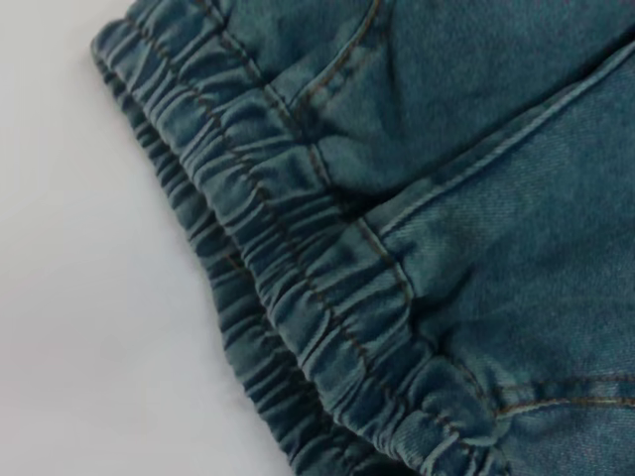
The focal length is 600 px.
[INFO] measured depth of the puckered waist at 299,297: 209 millimetres
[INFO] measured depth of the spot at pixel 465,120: 221 millimetres
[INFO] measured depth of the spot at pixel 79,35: 243 millimetres
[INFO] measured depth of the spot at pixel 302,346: 204 millimetres
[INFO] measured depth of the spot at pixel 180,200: 232 millimetres
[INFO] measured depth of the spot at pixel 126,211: 235 millimetres
